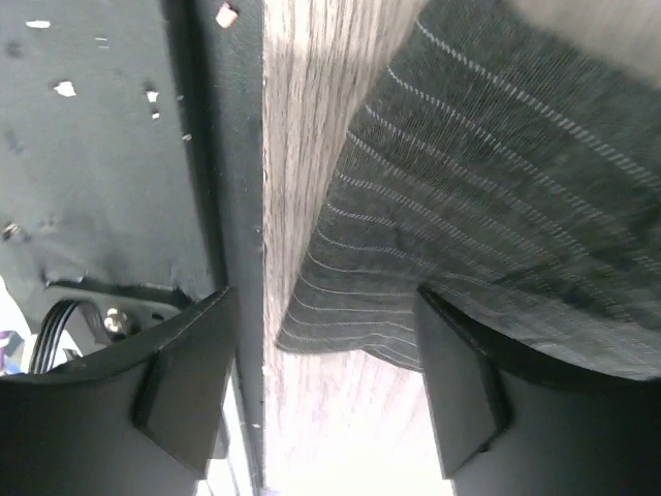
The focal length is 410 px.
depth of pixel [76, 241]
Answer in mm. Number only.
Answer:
170
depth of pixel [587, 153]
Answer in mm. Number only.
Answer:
109
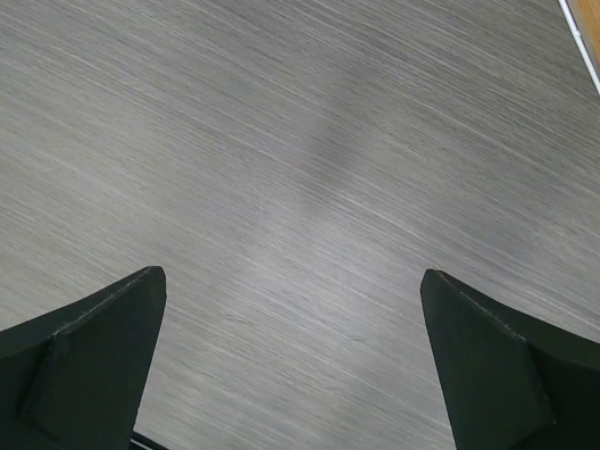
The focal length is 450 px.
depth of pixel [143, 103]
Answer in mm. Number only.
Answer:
352
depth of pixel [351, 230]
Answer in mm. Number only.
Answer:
358
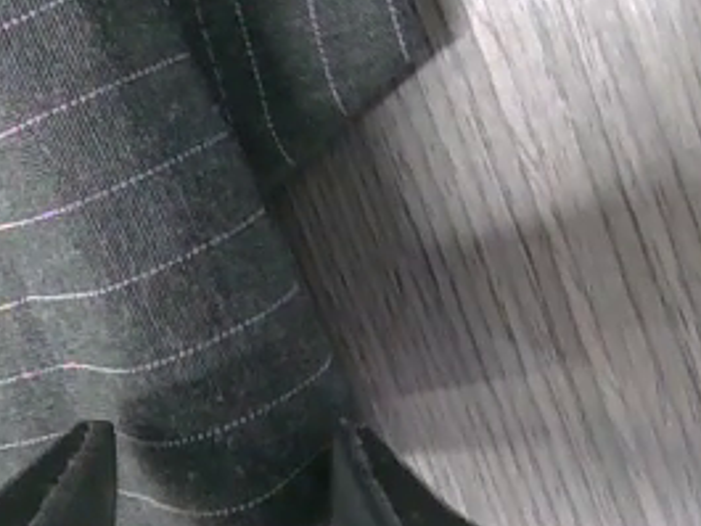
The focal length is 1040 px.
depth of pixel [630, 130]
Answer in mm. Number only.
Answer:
148
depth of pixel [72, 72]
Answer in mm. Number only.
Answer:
131
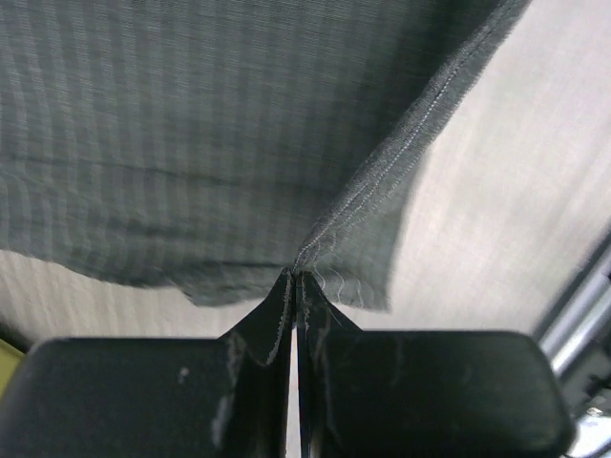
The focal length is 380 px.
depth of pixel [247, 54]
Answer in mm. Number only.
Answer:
172
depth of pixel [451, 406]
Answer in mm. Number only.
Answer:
30
